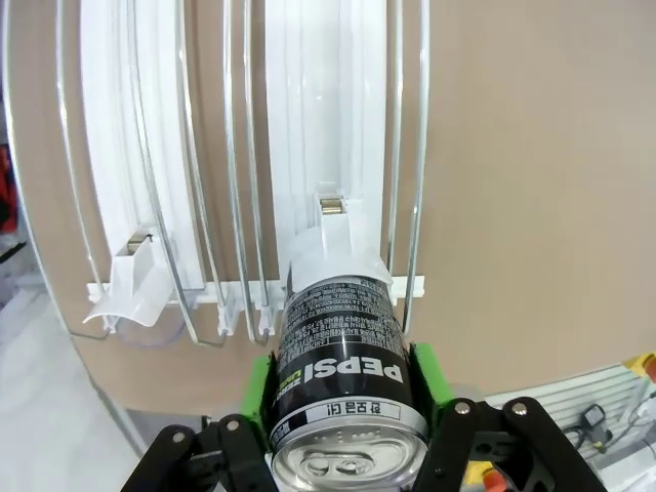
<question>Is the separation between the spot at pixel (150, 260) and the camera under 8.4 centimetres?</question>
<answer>no</answer>
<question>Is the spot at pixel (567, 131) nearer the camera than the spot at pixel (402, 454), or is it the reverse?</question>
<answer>the spot at pixel (402, 454)</answer>
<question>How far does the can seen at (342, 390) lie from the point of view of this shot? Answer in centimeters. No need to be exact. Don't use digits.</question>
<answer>eleven centimetres</answer>
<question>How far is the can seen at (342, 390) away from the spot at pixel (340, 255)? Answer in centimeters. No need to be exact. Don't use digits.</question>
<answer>eight centimetres</answer>
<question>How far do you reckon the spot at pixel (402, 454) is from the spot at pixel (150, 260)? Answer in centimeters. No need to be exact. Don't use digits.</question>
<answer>seventeen centimetres</answer>
